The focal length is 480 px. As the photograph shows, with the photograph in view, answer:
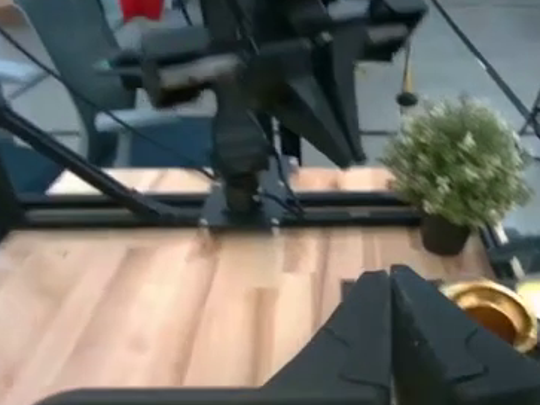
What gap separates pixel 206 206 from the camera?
30.68 inches

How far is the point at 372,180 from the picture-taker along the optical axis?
0.847 metres

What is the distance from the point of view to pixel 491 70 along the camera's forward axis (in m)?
3.642

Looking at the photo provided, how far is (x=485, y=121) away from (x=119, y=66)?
958 mm

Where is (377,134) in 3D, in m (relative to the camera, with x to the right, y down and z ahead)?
(0.642, -0.405, 2.826)

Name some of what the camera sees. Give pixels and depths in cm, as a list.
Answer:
- small potted plant (458, 157): 55.2 cm

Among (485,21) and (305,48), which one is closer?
(305,48)

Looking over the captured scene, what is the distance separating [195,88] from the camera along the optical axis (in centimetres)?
29.6

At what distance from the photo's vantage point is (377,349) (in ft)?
0.214

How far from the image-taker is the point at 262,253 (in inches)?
27.92

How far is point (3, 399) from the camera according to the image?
55.0 centimetres

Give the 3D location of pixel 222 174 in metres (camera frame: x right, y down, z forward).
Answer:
(-0.067, -0.040, 0.722)

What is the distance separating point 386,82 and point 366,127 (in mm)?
790

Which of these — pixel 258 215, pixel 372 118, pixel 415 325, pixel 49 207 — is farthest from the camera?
pixel 372 118

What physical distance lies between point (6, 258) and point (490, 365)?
81.0 centimetres

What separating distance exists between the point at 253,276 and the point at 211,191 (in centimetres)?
20.0

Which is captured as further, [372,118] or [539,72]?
[539,72]

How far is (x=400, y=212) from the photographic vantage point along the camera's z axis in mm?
741
